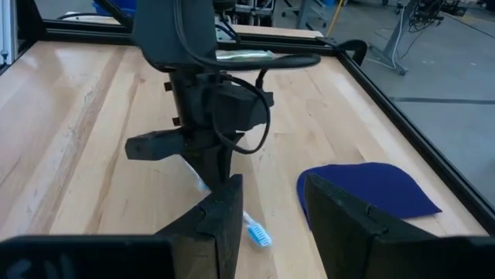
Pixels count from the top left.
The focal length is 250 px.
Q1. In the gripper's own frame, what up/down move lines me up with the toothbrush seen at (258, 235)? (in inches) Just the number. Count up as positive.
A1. -5.6

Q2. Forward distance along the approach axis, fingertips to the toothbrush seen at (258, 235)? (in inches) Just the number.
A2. 5.1

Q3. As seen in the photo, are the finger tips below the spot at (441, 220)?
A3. no

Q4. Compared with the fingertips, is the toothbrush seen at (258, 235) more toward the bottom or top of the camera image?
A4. bottom

